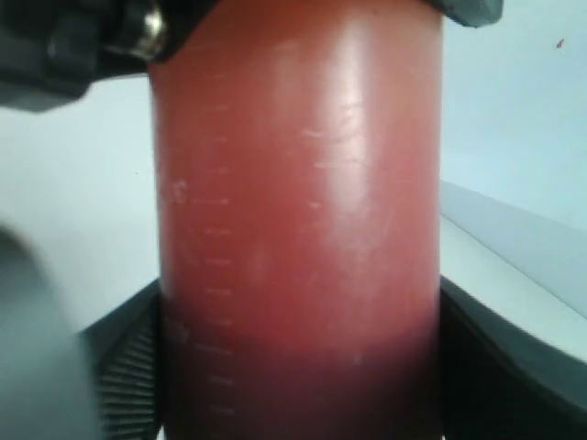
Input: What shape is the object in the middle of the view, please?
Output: Roughly cylindrical
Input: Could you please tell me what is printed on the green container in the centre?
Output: It's red, not green, with faint graduation marks.
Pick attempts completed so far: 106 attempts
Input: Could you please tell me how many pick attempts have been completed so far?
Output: So far, 106 attempts have been completed.
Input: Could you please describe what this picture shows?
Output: A close-up shows a translucent red cylindrical container with faint graduation marks, with dark gripper parts around it and a pale surface behind.
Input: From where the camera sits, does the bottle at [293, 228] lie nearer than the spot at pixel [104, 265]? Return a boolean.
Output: true
